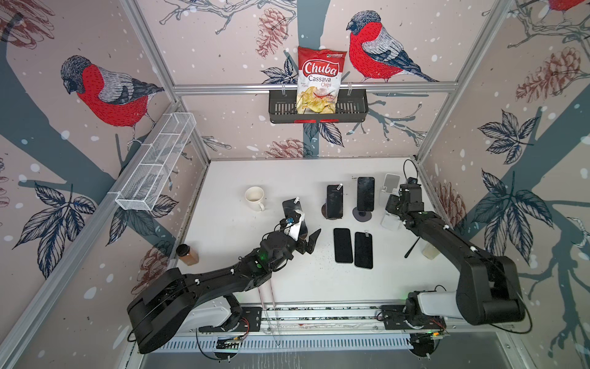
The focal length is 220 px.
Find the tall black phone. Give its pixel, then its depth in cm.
(365, 197), 94.3 cm
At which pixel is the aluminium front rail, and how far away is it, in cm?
(366, 319), 75.7 cm
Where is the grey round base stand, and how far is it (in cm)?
(363, 216), 100.4 cm
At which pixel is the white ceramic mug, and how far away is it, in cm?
(254, 195), 100.2 cm
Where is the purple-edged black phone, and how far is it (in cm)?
(334, 197), 95.7 cm
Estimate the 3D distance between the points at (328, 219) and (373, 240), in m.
0.205
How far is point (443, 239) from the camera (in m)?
0.542
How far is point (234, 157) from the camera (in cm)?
126.3
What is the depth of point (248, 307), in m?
0.763
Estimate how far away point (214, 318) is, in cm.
58.9
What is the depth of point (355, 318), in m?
0.758
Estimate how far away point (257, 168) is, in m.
1.256
